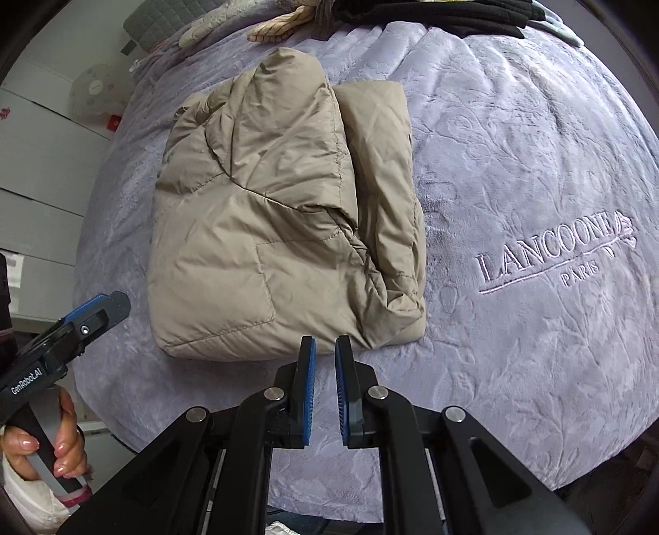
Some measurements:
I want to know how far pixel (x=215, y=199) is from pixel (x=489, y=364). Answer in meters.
0.265
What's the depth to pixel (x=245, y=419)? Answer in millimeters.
63
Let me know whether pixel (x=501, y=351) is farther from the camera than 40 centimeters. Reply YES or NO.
NO.
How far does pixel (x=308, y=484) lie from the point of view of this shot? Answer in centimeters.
19.0
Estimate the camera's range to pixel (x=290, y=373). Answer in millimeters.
92
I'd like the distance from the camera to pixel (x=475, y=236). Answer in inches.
8.0
